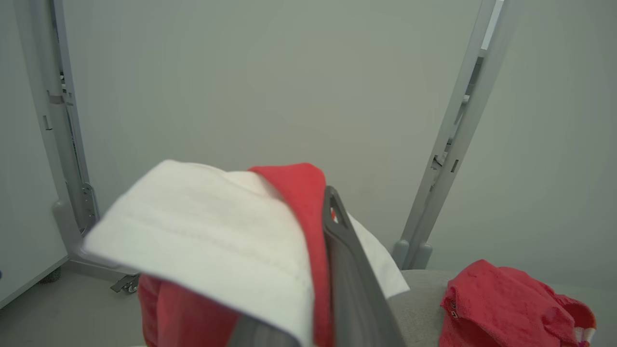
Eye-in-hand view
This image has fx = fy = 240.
<question>What's the depth to the surface at [339, 146] (centimeters)?</question>
<answer>61.1</answer>
<question>The surface at [416, 17] and the surface at [458, 59]: distance (centimeters)?</question>
<answer>13.3</answer>
<question>How far into the scene is the surface at [458, 59], counting from the camera (centimeters)?</question>
<answer>51.9</answer>
<question>Estimate the camera's range to the surface at [65, 276]. Give it in centimeters.</question>
<answer>66.5</answer>
<question>Estimate how far from the lens the surface at [340, 185] is. Give it in centimeters.</question>
<answer>64.6</answer>
<question>Nearer to camera: the surface at [416, 17], or the surface at [89, 63]?</question>
<answer>surface at [416, 17]</answer>
<question>Can you tell how far the surface at [99, 139] is from the camera (centimeters)?</question>
<answer>64.7</answer>
